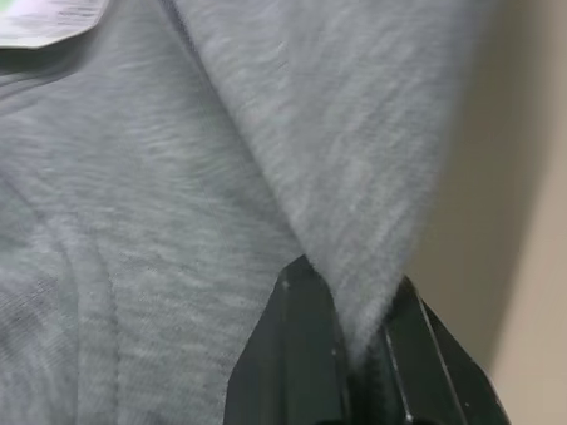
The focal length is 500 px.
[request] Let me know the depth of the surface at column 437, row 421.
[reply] 6 centimeters from the camera.
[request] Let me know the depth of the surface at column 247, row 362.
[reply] 6 centimeters from the camera.
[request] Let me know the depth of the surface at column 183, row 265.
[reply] 9 centimeters from the camera.
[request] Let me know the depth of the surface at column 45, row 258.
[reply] 9 centimeters from the camera.
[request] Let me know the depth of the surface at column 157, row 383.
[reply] 8 centimeters from the camera.
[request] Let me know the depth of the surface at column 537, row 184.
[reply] 11 centimeters from the camera.
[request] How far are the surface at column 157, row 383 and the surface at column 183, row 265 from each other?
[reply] The distance is about 2 centimeters.
